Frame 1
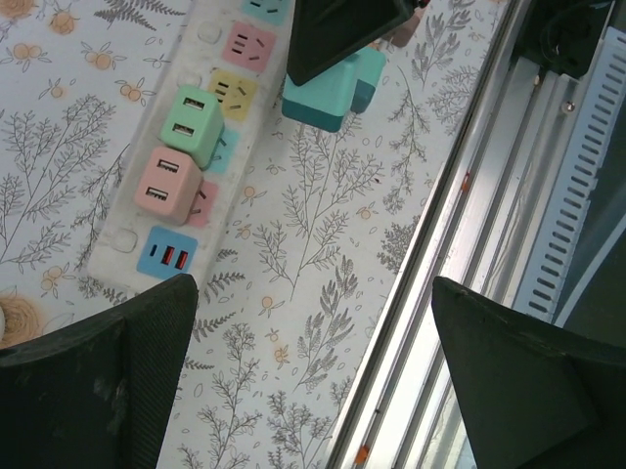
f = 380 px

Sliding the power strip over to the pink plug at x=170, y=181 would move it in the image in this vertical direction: down.
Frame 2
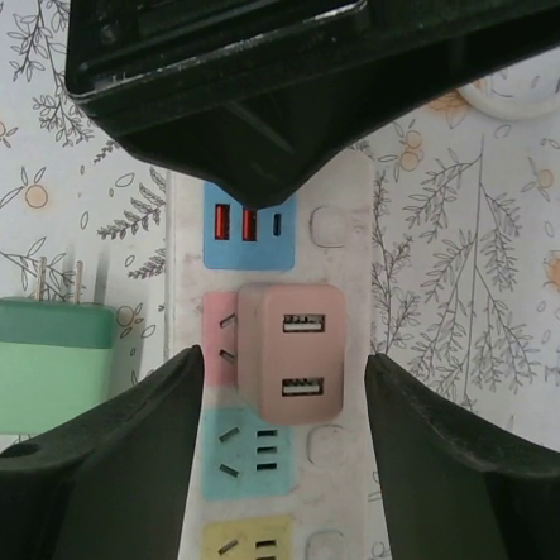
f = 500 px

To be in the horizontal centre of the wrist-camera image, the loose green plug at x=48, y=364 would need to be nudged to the right.
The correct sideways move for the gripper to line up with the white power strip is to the right.
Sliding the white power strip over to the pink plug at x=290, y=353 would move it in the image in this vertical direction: down.
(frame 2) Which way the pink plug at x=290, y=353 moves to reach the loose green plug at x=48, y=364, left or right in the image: left.
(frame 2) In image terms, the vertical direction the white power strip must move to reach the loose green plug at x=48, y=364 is down.
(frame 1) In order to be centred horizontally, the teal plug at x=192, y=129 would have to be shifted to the right.
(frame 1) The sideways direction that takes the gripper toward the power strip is left.
